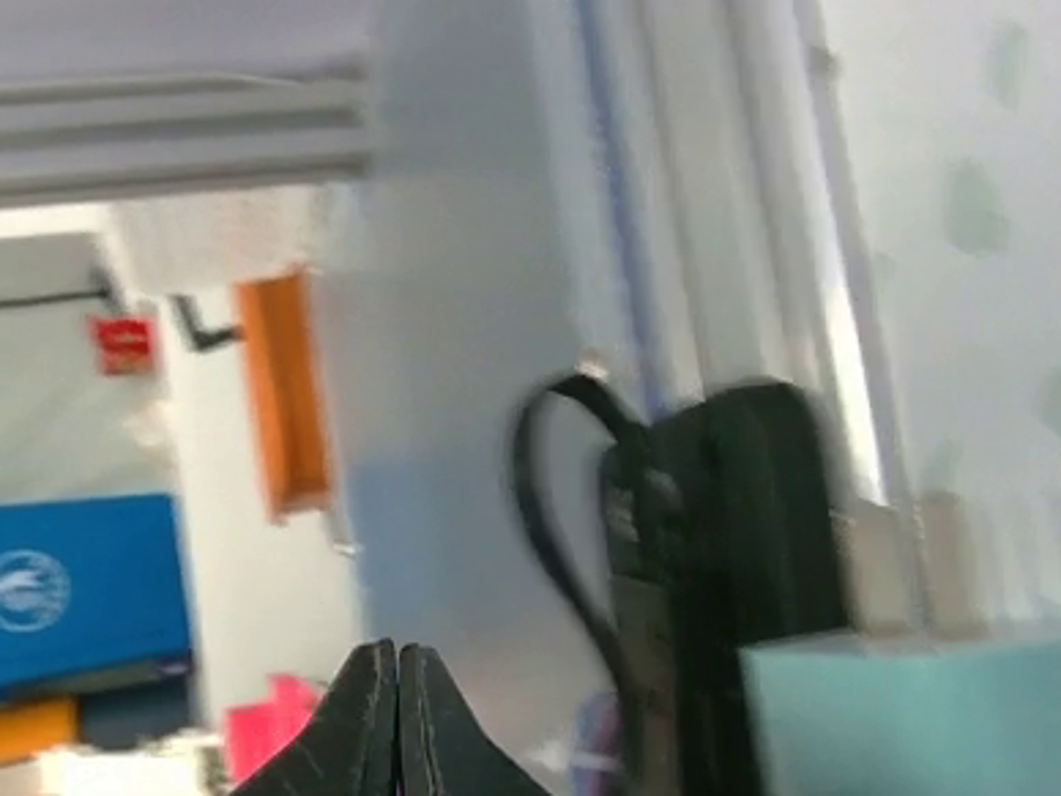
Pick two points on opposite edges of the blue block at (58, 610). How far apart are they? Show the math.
Physical size ≈ 30.8 cm
Endpoints: (47, 503), (66, 677)
Apparent size = √((66 − 47)² + (677 − 503)²) = 175 px
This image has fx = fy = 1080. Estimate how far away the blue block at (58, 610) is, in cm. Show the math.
Distance = focal length × physical size / apparent size = 1080 × 30.8 / 175 = 190.1 cm
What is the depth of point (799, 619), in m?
0.149
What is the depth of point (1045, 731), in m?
0.098
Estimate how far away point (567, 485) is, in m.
0.260
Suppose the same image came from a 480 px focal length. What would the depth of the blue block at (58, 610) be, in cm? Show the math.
Distance = focal length × physical size / apparent size = 480 × 30.8 / 175 = 84.5 cm
